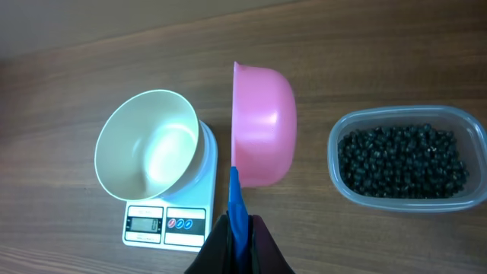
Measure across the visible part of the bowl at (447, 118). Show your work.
True size ≈ 12.2 cm
Edges: (407, 106), (407, 211)
Size in the image = 211 - 106 = 105 px
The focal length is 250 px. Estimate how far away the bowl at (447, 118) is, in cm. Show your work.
Depth = focal length · true size / size in the image = 250 · 12.2 / 105 = 29.0 cm
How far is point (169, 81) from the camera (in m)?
0.514
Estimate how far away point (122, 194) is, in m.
0.336
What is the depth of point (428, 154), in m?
0.287
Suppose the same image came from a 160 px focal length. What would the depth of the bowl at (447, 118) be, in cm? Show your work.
Depth = focal length · true size / size in the image = 160 · 12.2 / 105 = 18.6 cm
